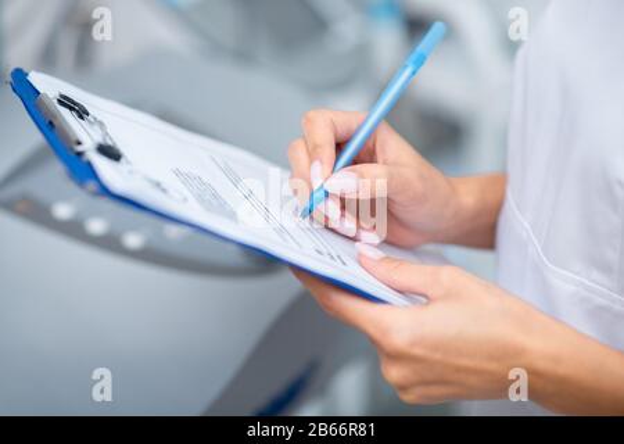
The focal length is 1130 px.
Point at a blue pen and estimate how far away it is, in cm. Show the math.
Position in the image: (382, 107)
Opposite edges: (302, 218), (443, 24)
Size in the image = sqrt((443 - 302)^2 + (218 - 24)^2) = 240 px
True size ≈ 15.7 cm
Distance = focal length * true size / size in the image = 1130 * 15.7 / 240 = 73.9 cm
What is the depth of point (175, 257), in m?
0.862
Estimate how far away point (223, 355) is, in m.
0.781
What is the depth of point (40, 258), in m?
0.831
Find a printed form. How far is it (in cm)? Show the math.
Position in the image: (217, 189)
Opposite edges: (29, 77), (416, 297)
Size in the image = sqrt((416 - 29)^2 + (297 - 77)^2) = 445 px
True size ≈ 26.3 cm
Distance = focal length * true size / size in the image = 1130 * 26.3 / 445 = 66.8 cm
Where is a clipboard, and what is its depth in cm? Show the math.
Position in the image: (100, 188)
Opposite edges: (11, 88), (383, 301)
Size in the image = sqrt((383 - 11)^2 + (301 - 88)^2) = 429 px
True size ≈ 22.2 cm
Distance = focal length * true size / size in the image = 1130 * 22.2 / 429 = 58.5 cm
